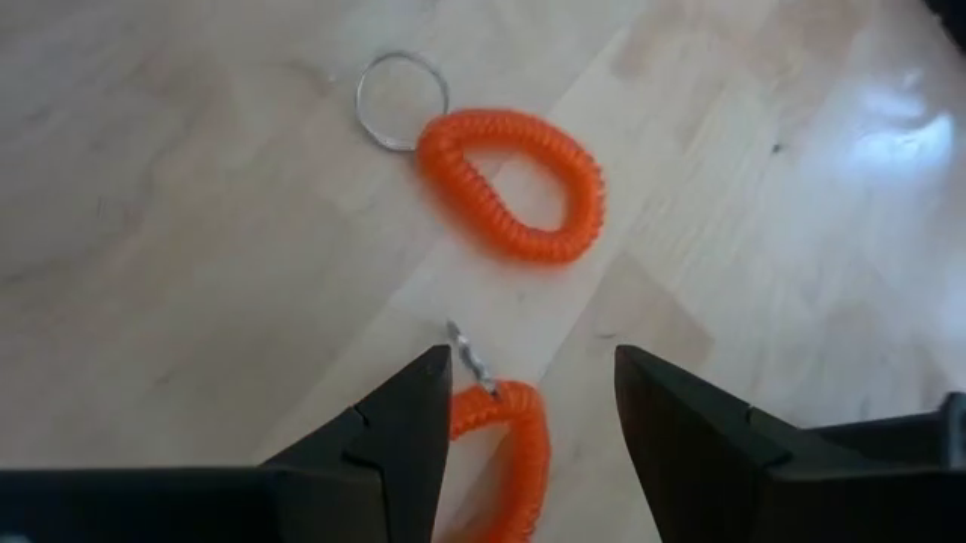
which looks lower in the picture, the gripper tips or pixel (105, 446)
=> Pixel (105, 446).
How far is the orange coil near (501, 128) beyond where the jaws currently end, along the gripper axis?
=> 5.1 cm.
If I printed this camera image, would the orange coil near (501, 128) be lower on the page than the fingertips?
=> No.
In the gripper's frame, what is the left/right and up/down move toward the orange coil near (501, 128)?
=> 0.6 cm left; 4.7 cm up.
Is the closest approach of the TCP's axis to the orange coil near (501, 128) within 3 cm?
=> No.
